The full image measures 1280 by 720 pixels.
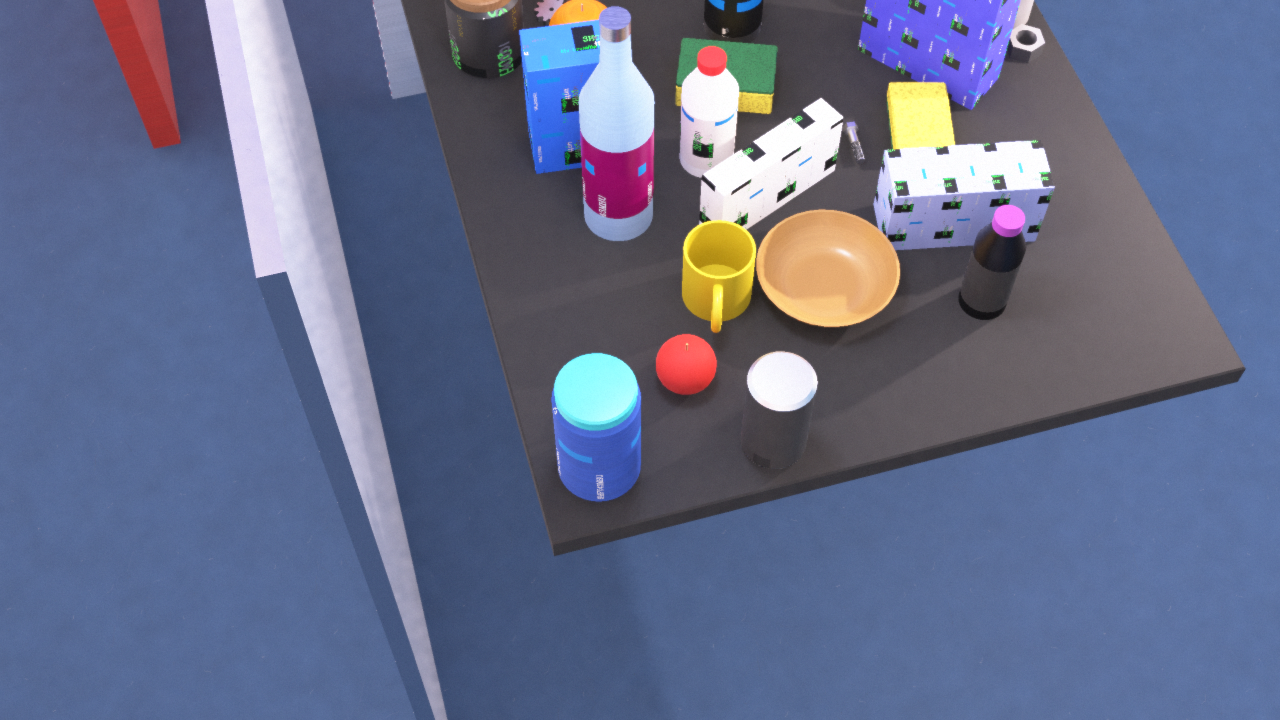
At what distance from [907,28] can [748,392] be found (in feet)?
1.792

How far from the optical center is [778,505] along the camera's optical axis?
2.430 m

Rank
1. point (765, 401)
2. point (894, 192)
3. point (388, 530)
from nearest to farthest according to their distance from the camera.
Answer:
point (765, 401) < point (894, 192) < point (388, 530)

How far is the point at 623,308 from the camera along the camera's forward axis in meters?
1.651

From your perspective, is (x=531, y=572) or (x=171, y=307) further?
(x=171, y=307)

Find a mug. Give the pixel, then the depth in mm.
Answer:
(718, 258), 1667 mm

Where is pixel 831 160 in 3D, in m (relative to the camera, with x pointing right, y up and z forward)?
(0.213, 0.221, 1.727)

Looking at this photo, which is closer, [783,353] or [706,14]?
[783,353]

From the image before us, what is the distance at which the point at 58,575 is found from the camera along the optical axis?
2367 millimetres

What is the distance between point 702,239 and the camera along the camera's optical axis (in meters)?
1.632

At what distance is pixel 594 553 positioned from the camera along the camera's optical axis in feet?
7.828

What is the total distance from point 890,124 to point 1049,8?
1382mm

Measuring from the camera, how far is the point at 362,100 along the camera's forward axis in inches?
113.10

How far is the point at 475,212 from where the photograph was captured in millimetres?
1719

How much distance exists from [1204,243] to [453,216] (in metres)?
1.308

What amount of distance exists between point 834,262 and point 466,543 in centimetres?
94.4

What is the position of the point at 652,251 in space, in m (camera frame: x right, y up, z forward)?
(0.014, 0.118, 1.691)

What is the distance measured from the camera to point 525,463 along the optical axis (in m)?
2.469
